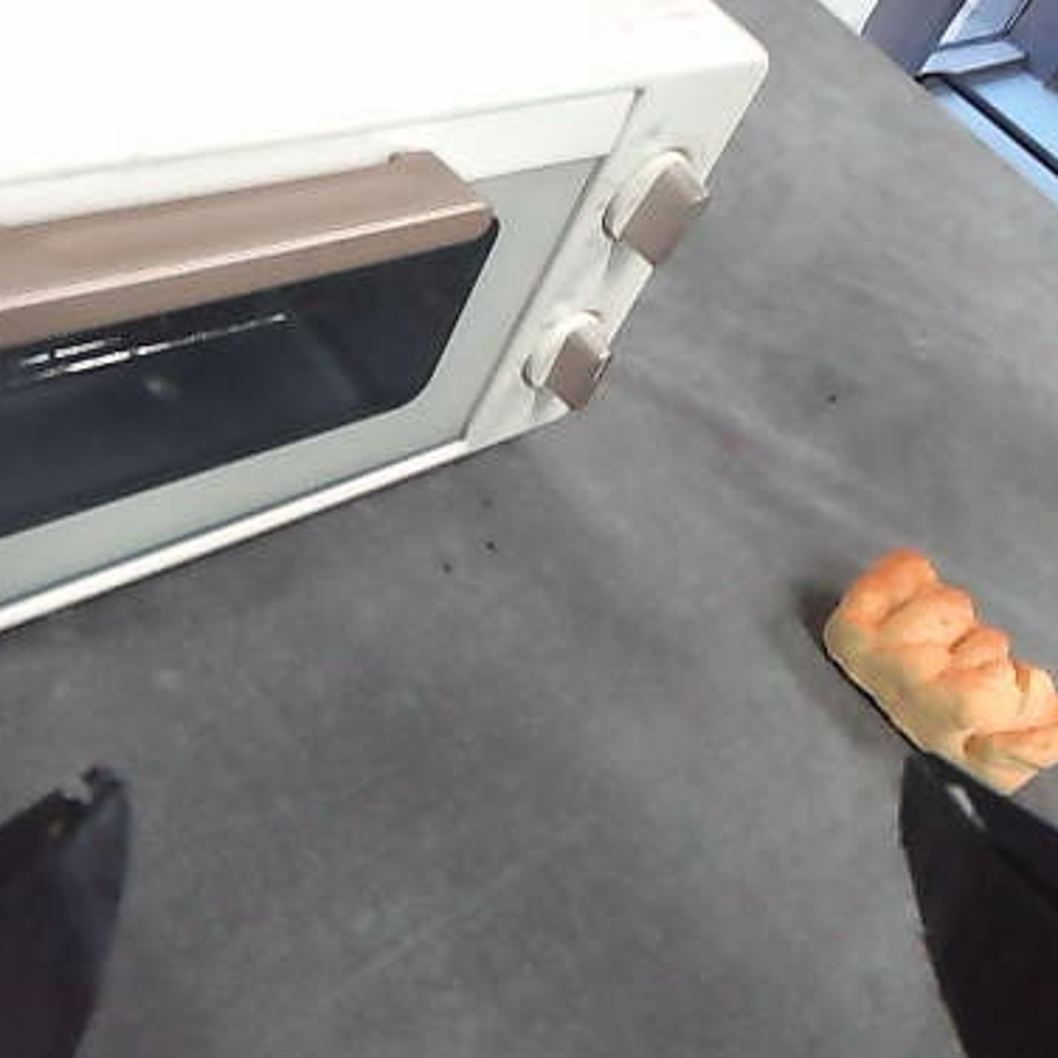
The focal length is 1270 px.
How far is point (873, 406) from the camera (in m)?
0.693
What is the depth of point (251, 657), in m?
0.445
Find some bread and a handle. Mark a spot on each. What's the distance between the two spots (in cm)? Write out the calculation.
Bread: at (907, 637), depth ≈ 52.4 cm
Handle: at (37, 279), depth ≈ 25.4 cm
Difference across the image ≈ 27.4 cm
Depth difference = 52.4 - 25.4 = 27.0 cm
Total distance = √(difference across the image² + depth difference²) = √(27.4² + 27.0²) = 38.5 cm
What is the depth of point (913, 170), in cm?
90.1
